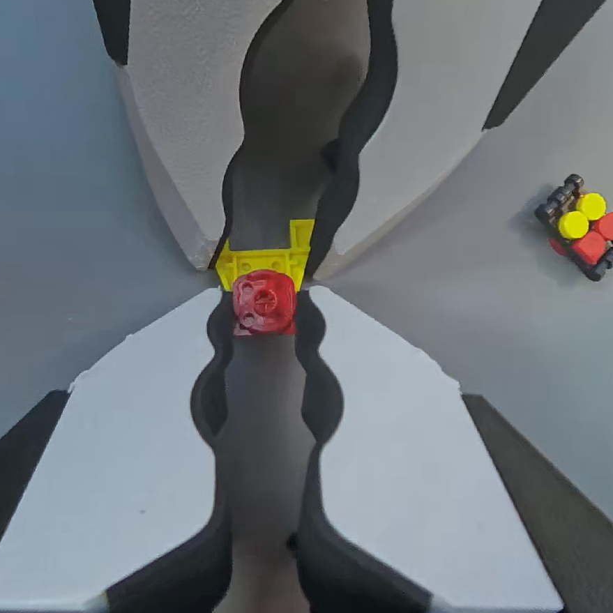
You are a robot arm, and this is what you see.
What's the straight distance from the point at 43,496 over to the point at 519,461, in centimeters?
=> 7 cm
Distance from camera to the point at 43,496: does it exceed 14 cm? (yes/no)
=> no
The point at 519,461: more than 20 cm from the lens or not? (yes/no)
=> no
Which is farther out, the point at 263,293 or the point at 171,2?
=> the point at 263,293
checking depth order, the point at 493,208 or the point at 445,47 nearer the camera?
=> the point at 445,47
